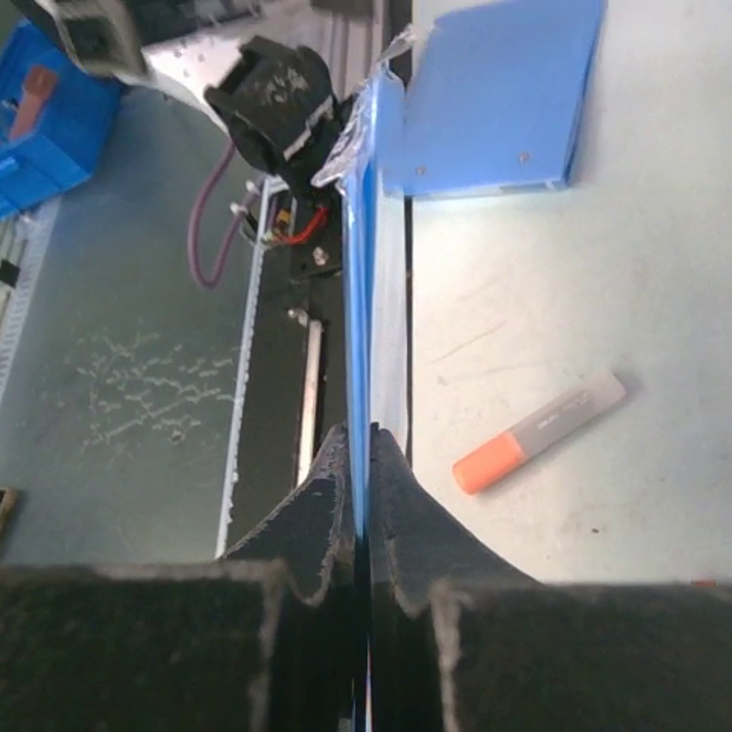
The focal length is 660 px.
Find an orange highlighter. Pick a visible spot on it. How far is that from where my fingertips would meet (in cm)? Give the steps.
Where the fingertips would meet: at (362, 441), depth ≈ 14.9 cm
Orange highlighter: at (572, 410), depth ≈ 40.9 cm
Ahead = object depth - fingertip depth = 40.9 - 14.9 = 26.0 cm
Right of the fingertips ≈ 12.8 cm
Down from the fingertips ≈ 1.1 cm
Straight-line distance = sqrt(ahead^2 + right^2 + down^2) = sqrt(26.0^2 + 12.8^2 + 1.1^2) = 29.0 cm
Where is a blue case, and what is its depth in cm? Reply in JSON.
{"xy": [2, 174], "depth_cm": 80.9}
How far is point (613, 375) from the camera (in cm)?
41.0
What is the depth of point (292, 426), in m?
0.518
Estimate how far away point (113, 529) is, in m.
0.563
